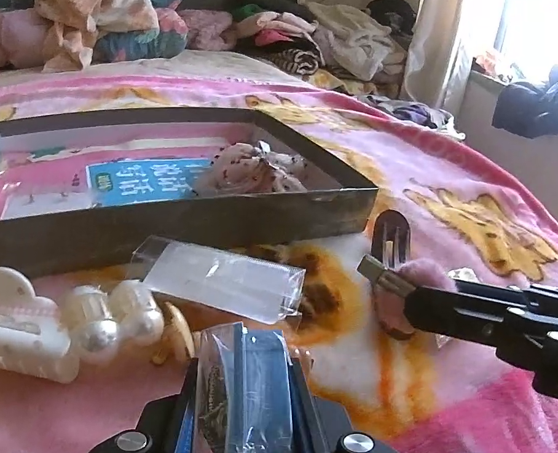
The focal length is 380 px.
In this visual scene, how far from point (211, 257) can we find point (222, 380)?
0.371 feet

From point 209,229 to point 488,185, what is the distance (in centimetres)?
44.9

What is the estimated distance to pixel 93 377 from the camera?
141mm

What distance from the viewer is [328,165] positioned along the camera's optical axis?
33.9cm

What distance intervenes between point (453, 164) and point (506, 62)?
1826 mm

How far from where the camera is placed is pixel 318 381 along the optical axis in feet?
0.558

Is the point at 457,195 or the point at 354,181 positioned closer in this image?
the point at 354,181

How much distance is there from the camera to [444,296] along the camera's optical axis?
0.144m

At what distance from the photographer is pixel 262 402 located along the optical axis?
0.086 m

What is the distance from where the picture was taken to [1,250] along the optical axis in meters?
0.161

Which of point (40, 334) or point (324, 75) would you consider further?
point (324, 75)

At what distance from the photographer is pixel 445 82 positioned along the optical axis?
1.703 metres

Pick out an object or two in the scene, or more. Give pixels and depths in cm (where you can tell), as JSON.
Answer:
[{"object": "shallow dark box", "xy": [149, 228], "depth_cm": 20.3}, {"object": "fluffy pink pom-pom clip", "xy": [413, 274], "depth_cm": 16.4}, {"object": "clear packet", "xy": [225, 277]}]

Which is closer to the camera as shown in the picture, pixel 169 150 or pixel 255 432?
pixel 255 432

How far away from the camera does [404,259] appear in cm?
26.2

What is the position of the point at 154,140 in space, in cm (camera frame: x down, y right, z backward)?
(-9.4, -13.0, -38.3)

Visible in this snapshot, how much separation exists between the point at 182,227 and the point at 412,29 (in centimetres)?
221.1

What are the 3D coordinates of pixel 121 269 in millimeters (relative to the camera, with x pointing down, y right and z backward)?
(23, -90, -203)
